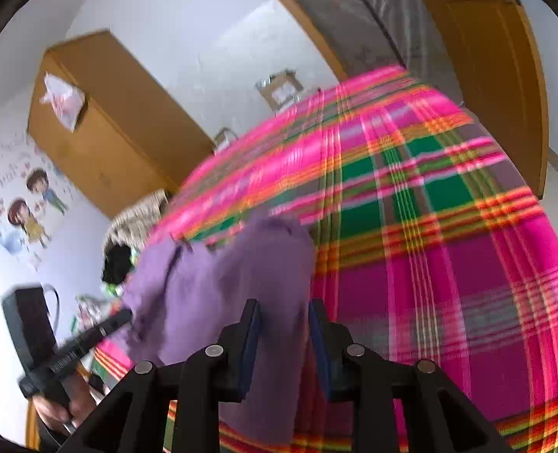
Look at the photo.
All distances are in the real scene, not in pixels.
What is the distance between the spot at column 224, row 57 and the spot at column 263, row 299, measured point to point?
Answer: Straight line: 151.5 cm.
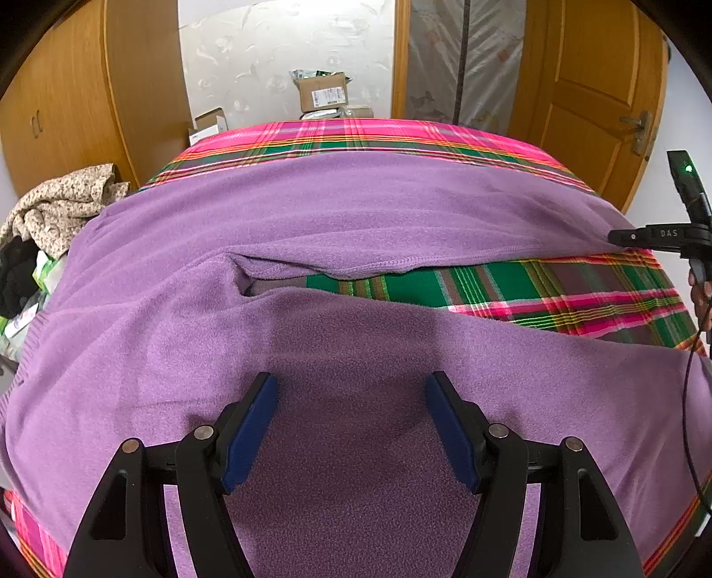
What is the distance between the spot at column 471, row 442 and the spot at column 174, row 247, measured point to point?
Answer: Straight line: 21.4 cm.
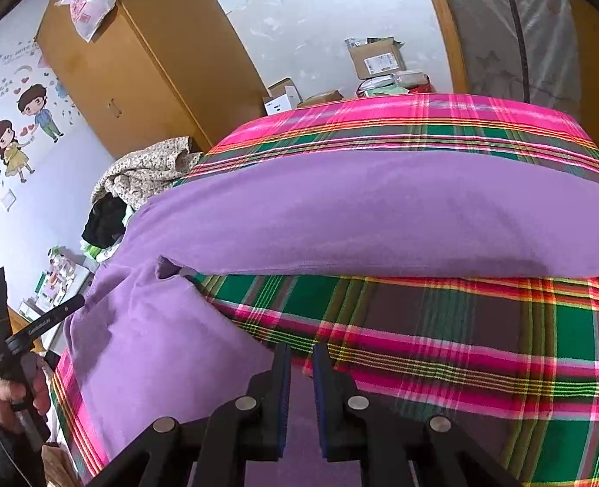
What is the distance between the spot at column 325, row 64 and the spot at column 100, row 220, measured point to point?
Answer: Straight line: 120.1 cm.
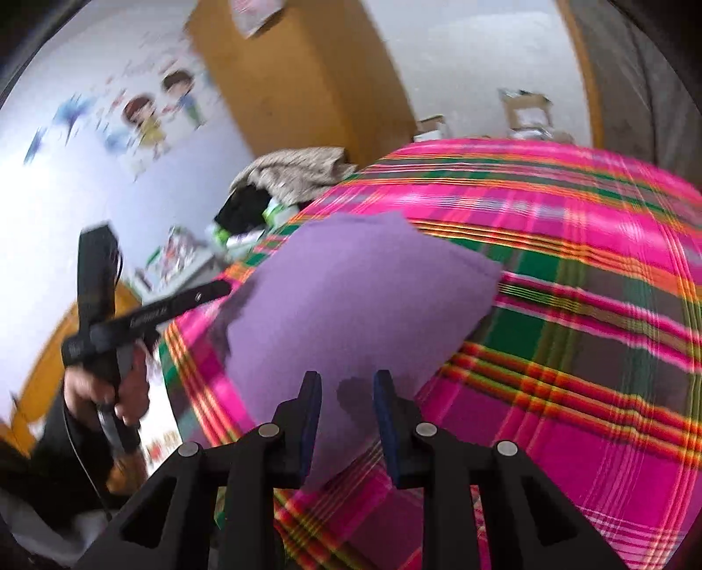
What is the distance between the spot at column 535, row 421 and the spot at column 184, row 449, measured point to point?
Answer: Straight line: 16.1 cm.
